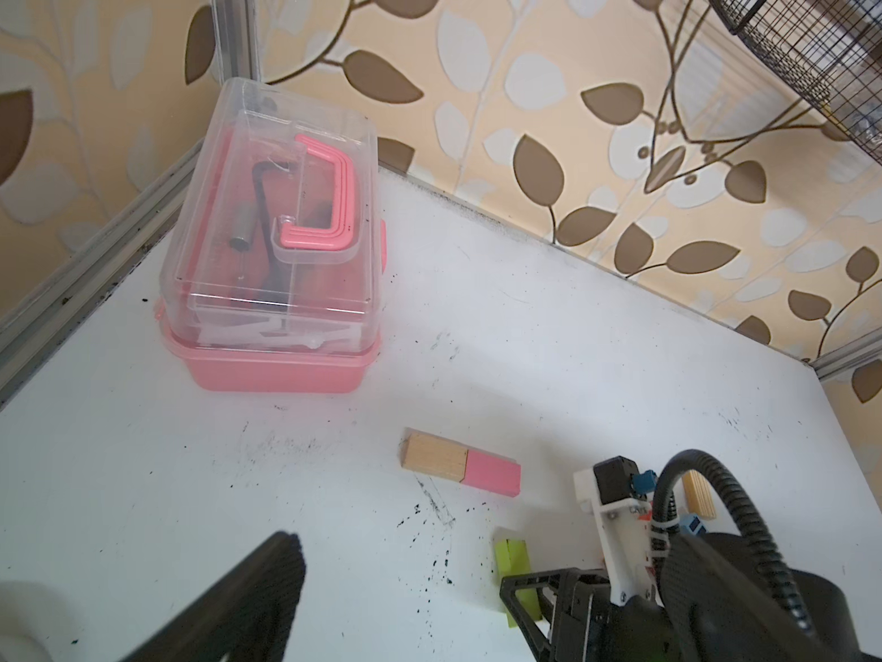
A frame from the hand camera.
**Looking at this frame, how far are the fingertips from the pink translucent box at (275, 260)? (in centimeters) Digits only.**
27.4

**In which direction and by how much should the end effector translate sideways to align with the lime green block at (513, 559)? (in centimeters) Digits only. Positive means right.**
2.4

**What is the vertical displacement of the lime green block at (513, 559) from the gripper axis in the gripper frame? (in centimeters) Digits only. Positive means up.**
-23.7

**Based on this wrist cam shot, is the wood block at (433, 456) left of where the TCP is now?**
yes

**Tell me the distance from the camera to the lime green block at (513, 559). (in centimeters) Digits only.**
34.5

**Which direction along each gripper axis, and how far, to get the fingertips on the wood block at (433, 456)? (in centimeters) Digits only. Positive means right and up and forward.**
[-5.1, -16.9, 21.2]

